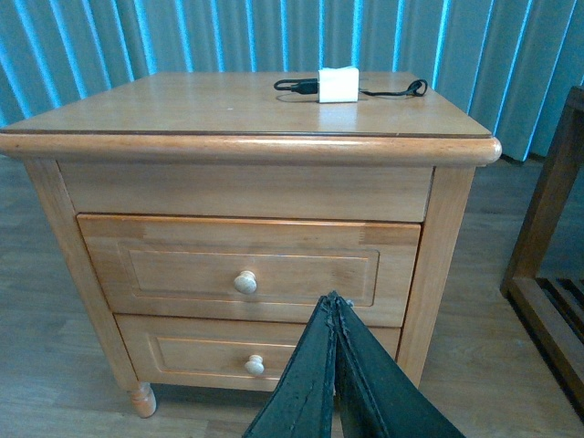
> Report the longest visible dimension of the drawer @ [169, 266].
Roughly 369 mm.
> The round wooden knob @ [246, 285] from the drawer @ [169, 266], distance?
Estimated: 96 mm.
